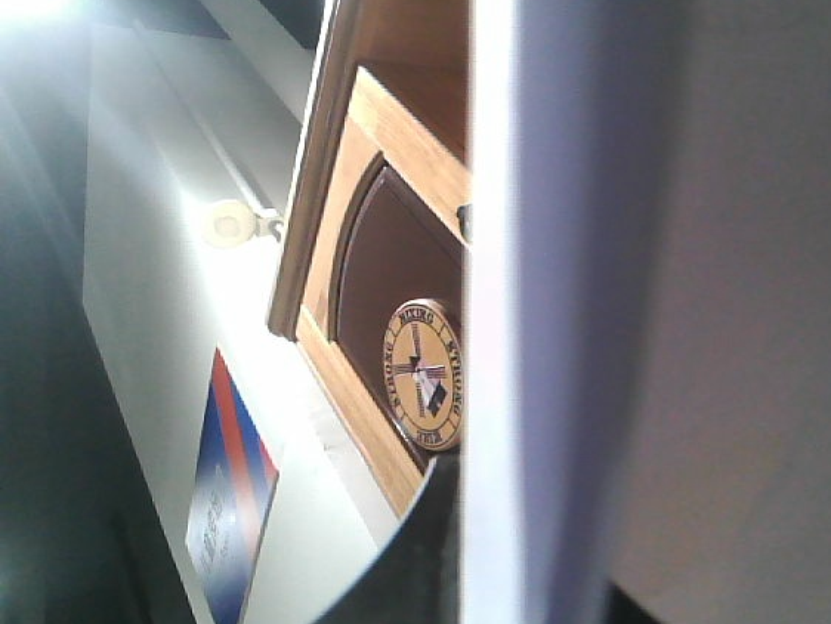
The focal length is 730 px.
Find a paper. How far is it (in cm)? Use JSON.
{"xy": [768, 289], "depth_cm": 33.5}
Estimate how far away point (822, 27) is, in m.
0.31
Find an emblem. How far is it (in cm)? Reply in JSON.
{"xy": [426, 374], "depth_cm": 74.5}
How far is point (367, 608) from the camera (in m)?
0.07
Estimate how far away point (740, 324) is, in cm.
34.4
